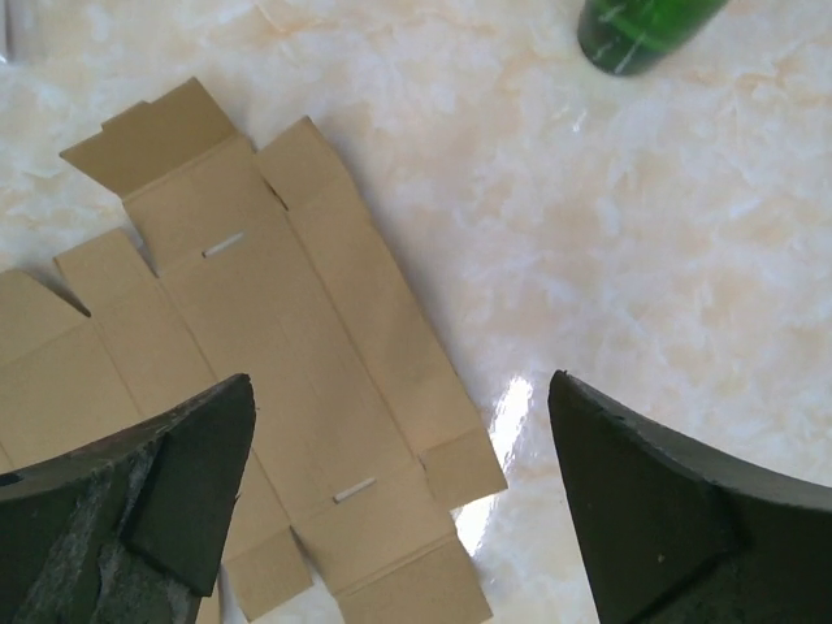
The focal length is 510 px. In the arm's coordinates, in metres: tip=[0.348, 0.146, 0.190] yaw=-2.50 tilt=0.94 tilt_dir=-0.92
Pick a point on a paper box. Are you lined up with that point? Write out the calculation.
Paper box: at (276, 285)
Where the gripper would land if it went straight down: (407, 367)
Error right in the picture ≈ -0.084 m
Error up in the picture ≈ 0.051 m
Picture right, in the arm's axes = (cos(yaw), sin(yaw)) = (cos(-2.50), sin(-2.50)) = (-0.801, -0.598)
Picture up, in the arm's axes = (-sin(yaw), cos(yaw)) = (0.598, -0.801)
Move = error right × picture right + error up × picture up = -0.084 × (-0.801, -0.598) + 0.051 × (0.598, -0.801) = (0.098, 0.009) m
New position = tip + move = (0.348, 0.146) + (0.098, 0.009) = (0.446, 0.155) m
Length of the move = √(0.098² + 0.009²) = 0.098 m
Lined up (within 0.02 m)? 0.098 ≥ 0.02, so no
